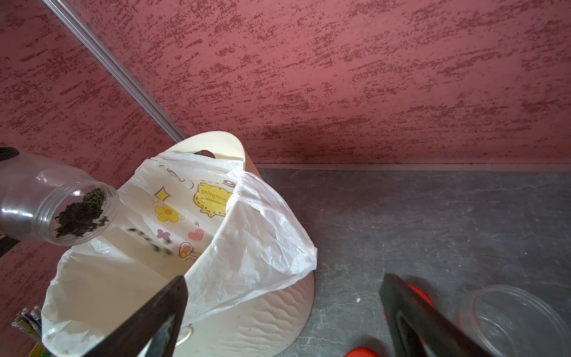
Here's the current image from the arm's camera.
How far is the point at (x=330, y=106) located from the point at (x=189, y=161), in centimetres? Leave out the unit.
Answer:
31.6
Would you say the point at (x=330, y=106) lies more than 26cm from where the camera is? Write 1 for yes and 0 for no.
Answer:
1
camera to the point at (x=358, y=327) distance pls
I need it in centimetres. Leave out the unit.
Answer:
32.7
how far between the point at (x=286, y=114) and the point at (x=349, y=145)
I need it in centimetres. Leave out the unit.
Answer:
17.9
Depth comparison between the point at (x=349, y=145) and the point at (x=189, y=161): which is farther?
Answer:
point at (x=349, y=145)
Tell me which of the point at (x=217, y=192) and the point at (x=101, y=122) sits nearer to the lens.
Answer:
point at (x=217, y=192)
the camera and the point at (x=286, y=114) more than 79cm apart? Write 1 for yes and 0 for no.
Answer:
0
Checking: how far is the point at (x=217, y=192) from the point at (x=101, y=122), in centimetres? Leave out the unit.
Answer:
55.7
